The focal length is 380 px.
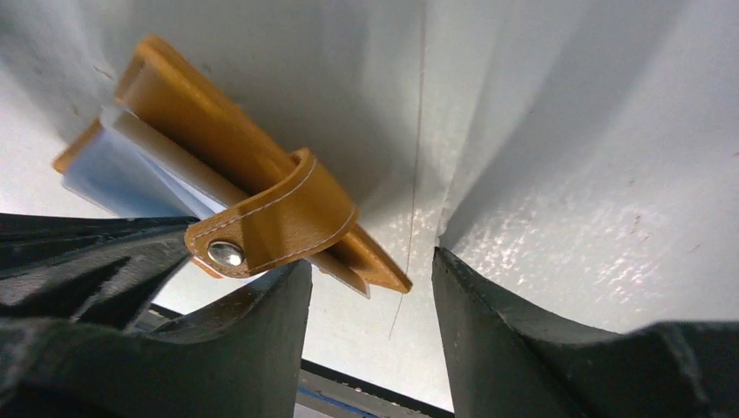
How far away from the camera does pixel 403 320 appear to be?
20.2 cm

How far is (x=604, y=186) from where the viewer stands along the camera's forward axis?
0.104 m

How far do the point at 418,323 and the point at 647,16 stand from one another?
0.162 meters

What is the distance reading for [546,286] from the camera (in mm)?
142

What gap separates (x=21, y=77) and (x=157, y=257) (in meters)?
0.093

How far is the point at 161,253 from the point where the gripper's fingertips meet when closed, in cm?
9.3

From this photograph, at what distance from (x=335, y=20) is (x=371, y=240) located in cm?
7.0

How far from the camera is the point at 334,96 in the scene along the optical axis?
112 mm

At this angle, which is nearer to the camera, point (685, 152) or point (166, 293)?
point (685, 152)

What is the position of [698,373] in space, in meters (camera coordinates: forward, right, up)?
(0.032, 0.028, -0.014)

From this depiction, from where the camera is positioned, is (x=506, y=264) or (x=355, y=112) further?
(x=506, y=264)

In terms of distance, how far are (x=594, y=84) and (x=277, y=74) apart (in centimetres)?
8.5

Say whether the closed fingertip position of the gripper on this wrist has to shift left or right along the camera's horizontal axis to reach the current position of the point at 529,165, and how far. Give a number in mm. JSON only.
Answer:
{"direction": "right", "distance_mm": 45}

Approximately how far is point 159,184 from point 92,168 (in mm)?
27

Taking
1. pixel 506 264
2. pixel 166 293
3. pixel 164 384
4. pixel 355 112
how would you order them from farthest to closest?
pixel 166 293 > pixel 506 264 > pixel 355 112 > pixel 164 384

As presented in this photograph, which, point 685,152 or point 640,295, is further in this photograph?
point 640,295

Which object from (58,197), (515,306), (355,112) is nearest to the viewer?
(515,306)

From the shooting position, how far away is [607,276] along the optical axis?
0.421 ft

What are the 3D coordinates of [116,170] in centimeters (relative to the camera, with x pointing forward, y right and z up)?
(15.2, -10.5, 1.7)

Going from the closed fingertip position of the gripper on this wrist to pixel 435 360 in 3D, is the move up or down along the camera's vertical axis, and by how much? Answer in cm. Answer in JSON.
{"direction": "down", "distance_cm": 7.4}

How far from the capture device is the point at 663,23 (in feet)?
0.241

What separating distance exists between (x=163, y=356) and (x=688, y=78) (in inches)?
4.30

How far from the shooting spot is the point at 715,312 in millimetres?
124

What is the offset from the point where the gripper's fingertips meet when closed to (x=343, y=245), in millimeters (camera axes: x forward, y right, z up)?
(-25, -9, 6)

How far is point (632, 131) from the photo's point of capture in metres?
0.090

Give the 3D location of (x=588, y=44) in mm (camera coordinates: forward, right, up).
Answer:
(80, 47, 36)

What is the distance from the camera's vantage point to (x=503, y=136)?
10.3cm
